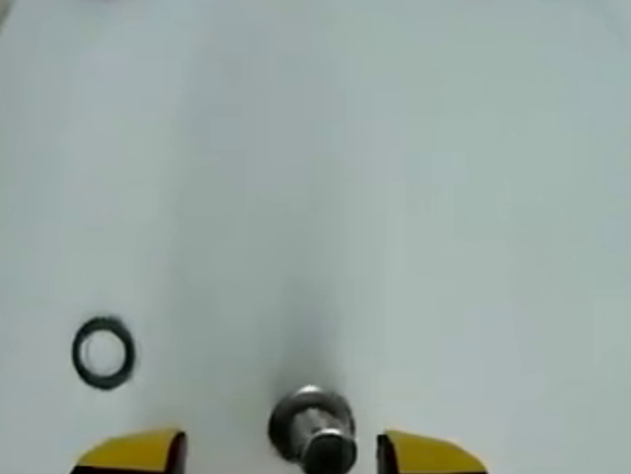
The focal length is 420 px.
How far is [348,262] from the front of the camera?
19.5 cm

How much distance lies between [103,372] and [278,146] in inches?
5.53

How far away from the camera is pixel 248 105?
0.708 ft

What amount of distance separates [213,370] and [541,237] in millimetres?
185

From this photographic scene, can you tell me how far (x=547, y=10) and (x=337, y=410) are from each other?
1.127 ft

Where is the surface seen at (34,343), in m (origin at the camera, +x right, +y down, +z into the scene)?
(-0.137, 0.052, 0.167)

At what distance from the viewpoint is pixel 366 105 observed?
22.3 cm

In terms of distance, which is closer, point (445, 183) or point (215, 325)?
point (215, 325)

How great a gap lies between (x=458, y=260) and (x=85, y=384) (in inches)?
7.50

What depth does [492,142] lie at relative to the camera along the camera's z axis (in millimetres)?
225

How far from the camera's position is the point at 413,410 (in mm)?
177

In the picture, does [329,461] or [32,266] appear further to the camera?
[32,266]

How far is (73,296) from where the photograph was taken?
0.176 meters

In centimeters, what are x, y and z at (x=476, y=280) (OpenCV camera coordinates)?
(8.1, 2.1, 19.9)

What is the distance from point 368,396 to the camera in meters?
0.177

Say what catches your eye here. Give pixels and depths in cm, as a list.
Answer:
- large upright bolt [317,433]: 11.1 cm

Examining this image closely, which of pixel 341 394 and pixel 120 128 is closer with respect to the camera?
pixel 341 394

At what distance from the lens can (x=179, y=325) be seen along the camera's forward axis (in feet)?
0.584
